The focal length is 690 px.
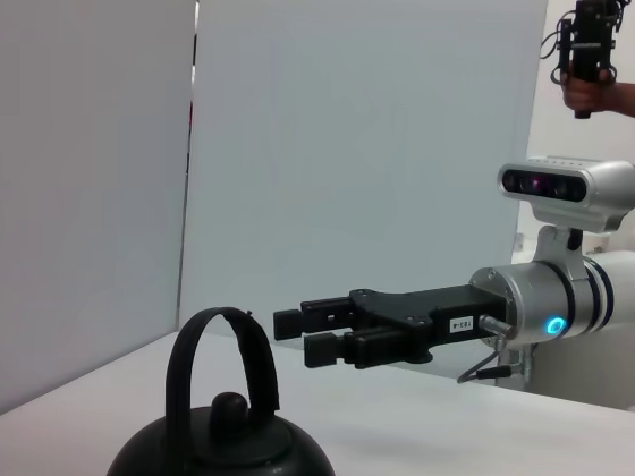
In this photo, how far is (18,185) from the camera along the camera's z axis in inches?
22.51

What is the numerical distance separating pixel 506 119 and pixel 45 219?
48.7 cm

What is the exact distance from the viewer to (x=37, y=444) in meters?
0.538

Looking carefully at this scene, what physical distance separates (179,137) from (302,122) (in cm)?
14.8

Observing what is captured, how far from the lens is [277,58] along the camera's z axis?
821 mm

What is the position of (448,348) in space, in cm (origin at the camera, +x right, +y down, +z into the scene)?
(15.2, 12.9, 80.8)

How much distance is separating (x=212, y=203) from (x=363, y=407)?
1.085ft

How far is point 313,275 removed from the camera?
83.8cm

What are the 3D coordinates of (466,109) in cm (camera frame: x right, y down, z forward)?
(16.5, -14.3, 77.6)

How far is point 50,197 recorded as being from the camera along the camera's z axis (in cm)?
61.3

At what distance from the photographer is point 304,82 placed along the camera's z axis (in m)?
0.815

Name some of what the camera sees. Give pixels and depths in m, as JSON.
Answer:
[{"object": "teapot", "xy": [220, 475], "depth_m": 0.346}]

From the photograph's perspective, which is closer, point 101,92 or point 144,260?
point 101,92

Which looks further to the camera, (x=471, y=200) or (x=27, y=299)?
(x=471, y=200)

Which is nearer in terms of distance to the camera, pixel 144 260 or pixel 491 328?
pixel 491 328

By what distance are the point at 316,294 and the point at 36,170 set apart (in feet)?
1.206

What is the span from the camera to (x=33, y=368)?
621 mm

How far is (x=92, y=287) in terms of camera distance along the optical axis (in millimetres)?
692
